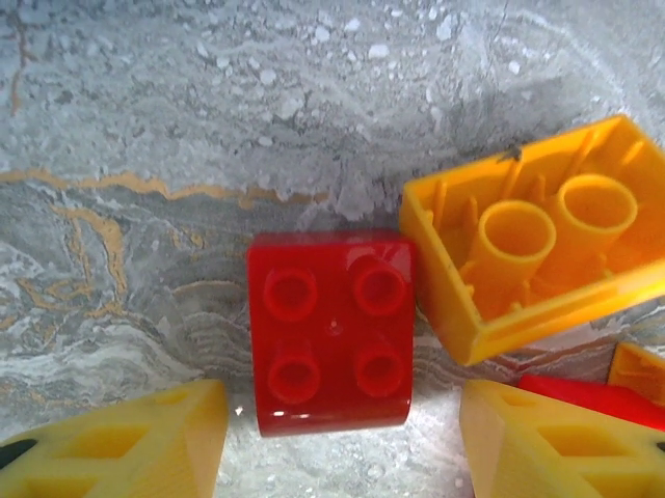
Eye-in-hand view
- If the column index for the hollow orange brick located at (x=535, y=250) were accidentally copied from the red four-stud brick located at (x=333, y=348), would it be too large or too small, with columns numbered left to right?
- too small
- To carry the hollow orange brick located at (x=535, y=250) over to the red four-stud brick located at (x=333, y=348), should the arm head toward the right side of the frame?
- no
